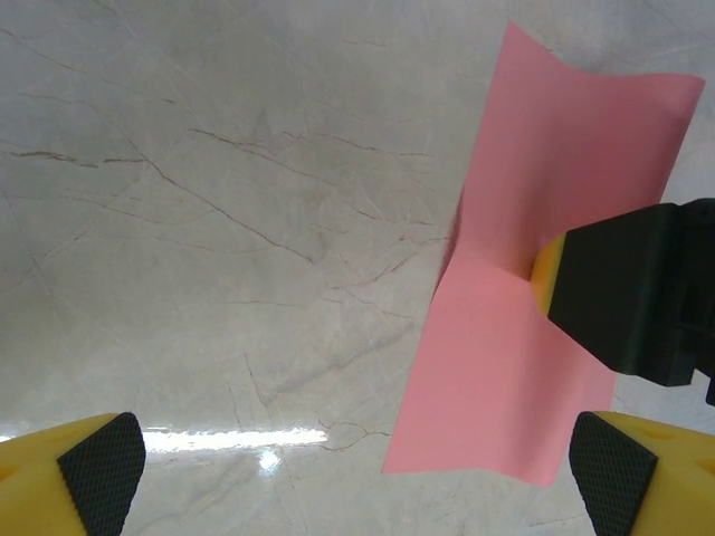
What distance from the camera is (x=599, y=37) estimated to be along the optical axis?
209mm

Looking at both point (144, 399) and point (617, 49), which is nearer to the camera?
point (144, 399)

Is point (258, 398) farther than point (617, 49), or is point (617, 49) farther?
point (617, 49)

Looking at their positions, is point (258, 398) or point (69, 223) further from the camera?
point (258, 398)

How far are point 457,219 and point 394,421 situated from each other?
8.8 centimetres

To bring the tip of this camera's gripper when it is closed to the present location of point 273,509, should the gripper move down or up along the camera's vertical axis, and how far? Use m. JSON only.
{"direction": "down", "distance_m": 0.053}

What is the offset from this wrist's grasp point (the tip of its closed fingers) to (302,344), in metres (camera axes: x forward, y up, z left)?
(0.061, 0.009, 0.018)

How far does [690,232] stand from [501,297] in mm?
79

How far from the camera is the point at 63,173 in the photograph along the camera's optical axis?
0.110m

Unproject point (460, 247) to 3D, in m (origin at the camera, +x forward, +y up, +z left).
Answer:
(0.186, 0.009, -0.046)

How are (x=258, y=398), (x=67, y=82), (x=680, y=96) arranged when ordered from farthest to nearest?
(x=680, y=96) > (x=258, y=398) > (x=67, y=82)

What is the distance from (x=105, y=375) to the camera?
12.3 cm

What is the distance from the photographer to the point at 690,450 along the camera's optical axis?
71mm

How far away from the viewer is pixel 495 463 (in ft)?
0.741

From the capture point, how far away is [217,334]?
0.452 ft

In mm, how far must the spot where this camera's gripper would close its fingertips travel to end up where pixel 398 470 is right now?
112

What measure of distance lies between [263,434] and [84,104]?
11.4 centimetres

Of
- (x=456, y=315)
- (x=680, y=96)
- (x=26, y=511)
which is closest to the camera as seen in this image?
(x=26, y=511)

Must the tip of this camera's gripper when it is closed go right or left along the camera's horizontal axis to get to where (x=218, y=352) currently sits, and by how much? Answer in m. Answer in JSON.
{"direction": "left", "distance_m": 0.043}

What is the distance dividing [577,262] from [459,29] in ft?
0.328

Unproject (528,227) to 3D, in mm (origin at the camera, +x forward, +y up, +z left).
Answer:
(205, 20, -83)

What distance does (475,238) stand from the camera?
189 mm

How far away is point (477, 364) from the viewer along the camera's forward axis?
205 millimetres

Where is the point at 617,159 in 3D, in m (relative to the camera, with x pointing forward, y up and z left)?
(0.233, 0.059, -0.143)

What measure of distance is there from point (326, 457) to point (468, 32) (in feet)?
0.567

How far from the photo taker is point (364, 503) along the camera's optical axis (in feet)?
0.601
